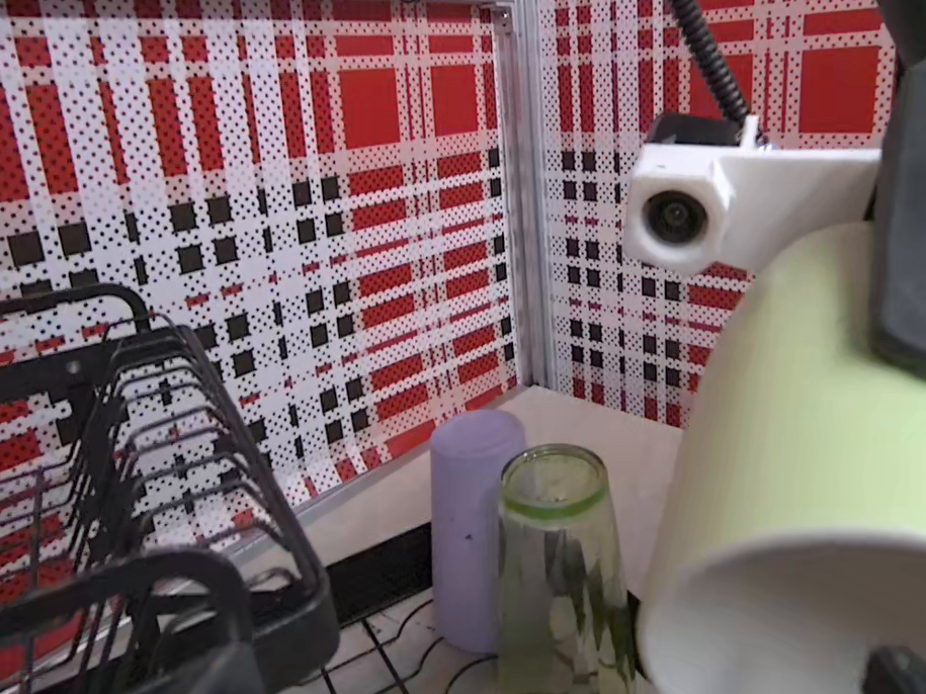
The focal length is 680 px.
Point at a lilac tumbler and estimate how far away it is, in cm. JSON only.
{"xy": [473, 446], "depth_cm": 43.2}
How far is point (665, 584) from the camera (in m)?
0.112
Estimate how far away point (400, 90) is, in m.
0.706
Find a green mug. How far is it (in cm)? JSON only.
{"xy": [877, 510], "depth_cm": 9.7}
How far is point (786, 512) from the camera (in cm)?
10.3
